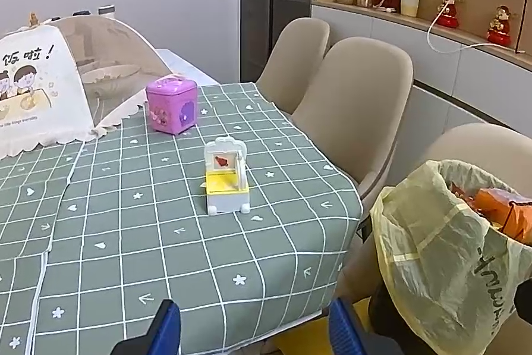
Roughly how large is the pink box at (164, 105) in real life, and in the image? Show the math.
Physical size ≈ 9.6 cm
Edges: (146, 105), (197, 105)
Size in the image = 197 - 146 = 51 px
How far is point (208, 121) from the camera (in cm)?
71.5
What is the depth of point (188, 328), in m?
0.33
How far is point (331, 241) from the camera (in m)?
0.46
